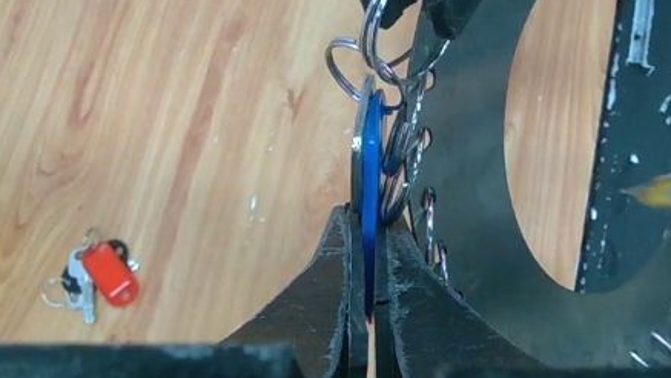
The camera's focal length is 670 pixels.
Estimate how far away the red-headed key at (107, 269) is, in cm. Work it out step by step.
Actual size ≈ 4.6 cm
Opposite edges: (89, 247), (131, 300)
Size in pixels = √((131 - 89)² + (300 - 247)²) = 68 px
Distance from the camera = focal length · actual size / size in pixels = 670 · 4.6 / 68 = 45.3 cm
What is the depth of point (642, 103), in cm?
42.6
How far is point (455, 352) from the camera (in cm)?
7.8
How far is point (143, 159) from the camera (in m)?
0.465
